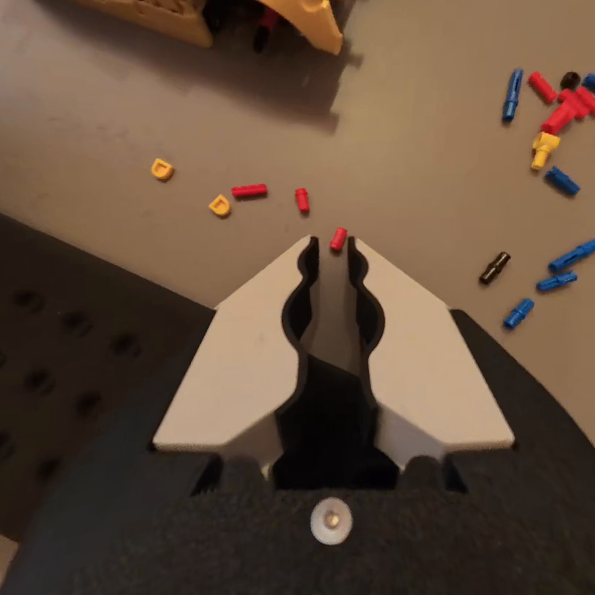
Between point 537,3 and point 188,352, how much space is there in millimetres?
219

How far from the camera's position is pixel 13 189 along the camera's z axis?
0.177 metres

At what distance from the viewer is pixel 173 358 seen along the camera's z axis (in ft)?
0.281

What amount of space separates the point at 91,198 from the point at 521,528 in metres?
0.193

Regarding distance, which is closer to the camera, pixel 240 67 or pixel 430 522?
pixel 430 522

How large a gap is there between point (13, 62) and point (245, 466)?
222mm

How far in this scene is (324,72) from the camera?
161mm

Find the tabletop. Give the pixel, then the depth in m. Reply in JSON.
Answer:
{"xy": [418, 176], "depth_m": 0.154}

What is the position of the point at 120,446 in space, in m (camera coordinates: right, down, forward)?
(-0.031, 0.026, 0.069)

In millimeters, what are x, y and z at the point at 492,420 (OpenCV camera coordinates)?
(38, 23, 64)

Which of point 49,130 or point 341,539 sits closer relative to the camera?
point 341,539

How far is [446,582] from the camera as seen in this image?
4.4cm

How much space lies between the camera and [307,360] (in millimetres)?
151

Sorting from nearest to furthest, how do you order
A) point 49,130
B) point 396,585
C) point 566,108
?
point 396,585 → point 566,108 → point 49,130

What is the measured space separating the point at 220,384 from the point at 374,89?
151 millimetres

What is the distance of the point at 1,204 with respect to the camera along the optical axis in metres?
0.177

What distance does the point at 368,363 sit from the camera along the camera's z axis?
7.9 centimetres

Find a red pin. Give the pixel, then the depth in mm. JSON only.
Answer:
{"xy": [338, 238], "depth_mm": 153}

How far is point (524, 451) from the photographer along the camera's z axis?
0.059 meters
